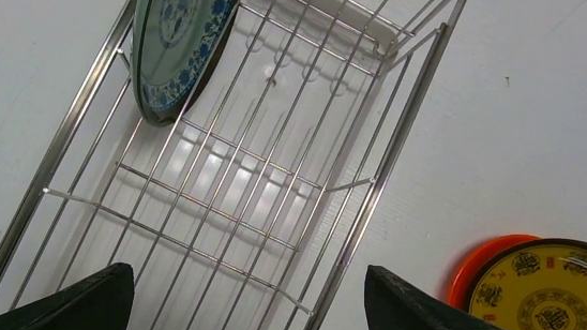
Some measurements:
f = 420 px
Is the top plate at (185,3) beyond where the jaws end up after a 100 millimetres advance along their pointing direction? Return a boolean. True
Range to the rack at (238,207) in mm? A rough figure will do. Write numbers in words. Three hundred sixty-eight millimetres.
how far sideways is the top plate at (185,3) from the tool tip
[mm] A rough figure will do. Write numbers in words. Left by forty-seven millimetres.
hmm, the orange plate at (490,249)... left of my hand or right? Right.
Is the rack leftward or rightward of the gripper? Left.
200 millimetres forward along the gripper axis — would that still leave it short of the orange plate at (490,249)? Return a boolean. False
